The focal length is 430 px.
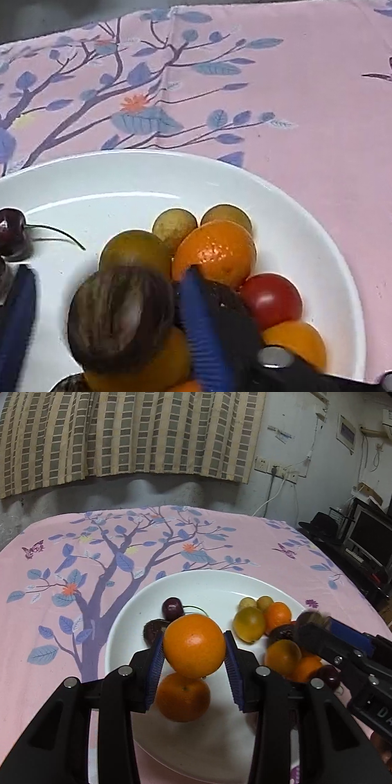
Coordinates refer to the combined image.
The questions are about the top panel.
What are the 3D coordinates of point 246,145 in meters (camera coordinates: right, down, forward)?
(0.039, -0.037, 0.318)

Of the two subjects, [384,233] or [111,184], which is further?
[111,184]

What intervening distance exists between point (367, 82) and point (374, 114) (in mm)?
57

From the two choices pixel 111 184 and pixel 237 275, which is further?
pixel 111 184

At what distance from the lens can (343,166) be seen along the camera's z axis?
0.29m

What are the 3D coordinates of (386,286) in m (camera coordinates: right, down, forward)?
(0.102, 0.048, 0.207)

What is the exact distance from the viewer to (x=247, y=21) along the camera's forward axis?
0.50 metres

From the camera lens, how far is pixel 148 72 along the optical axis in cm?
41.9

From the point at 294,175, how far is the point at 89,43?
1.132 ft

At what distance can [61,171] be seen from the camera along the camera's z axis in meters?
0.27

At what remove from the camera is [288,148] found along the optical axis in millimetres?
308

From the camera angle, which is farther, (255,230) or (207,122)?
(207,122)

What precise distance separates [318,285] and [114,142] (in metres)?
0.21

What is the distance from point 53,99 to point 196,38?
0.606ft

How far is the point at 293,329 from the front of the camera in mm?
161

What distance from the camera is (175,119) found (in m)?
0.35

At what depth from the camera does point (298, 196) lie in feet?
0.88
